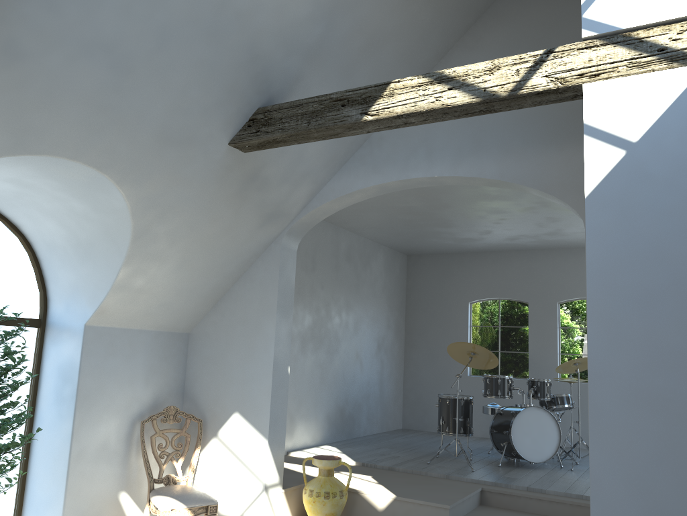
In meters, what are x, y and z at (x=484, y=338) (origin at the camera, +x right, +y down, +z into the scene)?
(2.28, 1.30, 9.64)

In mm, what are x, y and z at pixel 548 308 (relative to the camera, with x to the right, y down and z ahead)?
(3143, 777, 9123)

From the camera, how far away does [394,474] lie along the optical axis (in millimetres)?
6219

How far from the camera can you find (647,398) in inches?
105

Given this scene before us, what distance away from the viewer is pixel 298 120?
3921 mm

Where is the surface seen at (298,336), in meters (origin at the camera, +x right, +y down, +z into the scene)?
(-0.56, 0.98, 7.38)

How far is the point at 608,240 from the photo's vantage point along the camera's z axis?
9.34 ft

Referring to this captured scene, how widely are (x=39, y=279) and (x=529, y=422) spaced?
5.28 meters

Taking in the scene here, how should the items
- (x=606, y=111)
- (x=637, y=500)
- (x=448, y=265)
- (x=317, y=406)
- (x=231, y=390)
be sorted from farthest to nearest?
(x=448, y=265) → (x=317, y=406) → (x=231, y=390) → (x=606, y=111) → (x=637, y=500)

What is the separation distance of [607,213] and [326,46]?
2.20 metres

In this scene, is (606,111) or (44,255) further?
(44,255)

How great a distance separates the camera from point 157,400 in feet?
17.7

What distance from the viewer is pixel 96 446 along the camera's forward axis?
4808 millimetres

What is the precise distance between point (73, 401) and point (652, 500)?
4.04m

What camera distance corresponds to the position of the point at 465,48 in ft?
15.8

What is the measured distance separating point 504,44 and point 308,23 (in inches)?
67.0

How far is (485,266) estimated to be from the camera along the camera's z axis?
972 centimetres

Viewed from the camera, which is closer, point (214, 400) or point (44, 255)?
point (44, 255)

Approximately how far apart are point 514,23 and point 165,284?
138 inches

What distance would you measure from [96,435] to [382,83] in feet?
11.6

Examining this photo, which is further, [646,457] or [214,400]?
[214,400]

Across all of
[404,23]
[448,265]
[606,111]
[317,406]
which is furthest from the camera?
[448,265]

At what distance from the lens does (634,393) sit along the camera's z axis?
8.82ft
